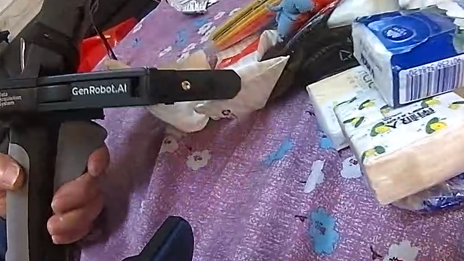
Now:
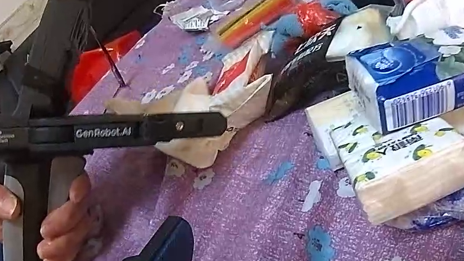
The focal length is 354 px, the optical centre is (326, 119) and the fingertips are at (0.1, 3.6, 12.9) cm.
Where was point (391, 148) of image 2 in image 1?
[402, 122]
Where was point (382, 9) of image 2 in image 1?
out of view
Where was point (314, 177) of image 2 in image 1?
[316, 157]
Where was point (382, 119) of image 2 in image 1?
[394, 91]
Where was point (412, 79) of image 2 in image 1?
[428, 49]
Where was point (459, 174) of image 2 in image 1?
out of view
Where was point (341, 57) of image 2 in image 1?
[346, 22]
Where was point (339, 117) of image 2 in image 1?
[343, 93]
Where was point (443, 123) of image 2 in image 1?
[457, 97]
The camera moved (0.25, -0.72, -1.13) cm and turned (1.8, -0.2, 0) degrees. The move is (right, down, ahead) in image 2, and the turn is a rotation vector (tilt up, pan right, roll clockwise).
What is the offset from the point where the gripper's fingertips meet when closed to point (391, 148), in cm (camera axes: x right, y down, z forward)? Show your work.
Same point in image 1: (402, 122)
Lens distortion: small
Corrected for the turn = (402, 122) rotated by (-1.8, 0.2, 0) degrees = (403, 133)
Shift in y = 133 − 148 = -15 px
Pixels from centre = 133 − 119 = 14 px
Depth = (focal length × move down − pixels from centre × move ahead) / shift = (354 × (-0.72) − 14 × (-1.13)) / (-15) = (-254.88 − (-15.82)) / (-15) = -239.06 / (-15) = 15.9 cm
Right of the camera = (x − centre x) × depth / focal length = (391 − 326) × 15.9 / 354 = 2.9 cm
Down from the camera = (y − centre y) × depth / focal length = (148 − 119) × 15.9 / 354 = 1.3 cm
From the fingertips = (right, down, depth) − fingertips = (2.9, 1.3, 15.9) − (0.1, 3.6, 12.9) = (2.8, -2.3, 3.0) cm
If I closed now, would that point be between the fingertips? no
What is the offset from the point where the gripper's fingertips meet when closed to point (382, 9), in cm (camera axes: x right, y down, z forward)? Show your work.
Same point in image 1: out of view, so can't triangulate
Estimated depth ≈ 23.7 cm
Right of the camera ≈ 3.9 cm
Down from the camera ≈ -7.7 cm
From the fingertips = (right, down, depth) − fingertips = (3.9, -7.7, 23.7) − (0.1, 3.6, 12.9) = (3.8, -11.3, 10.8) cm
If I closed now, would that point be between the fingertips? no
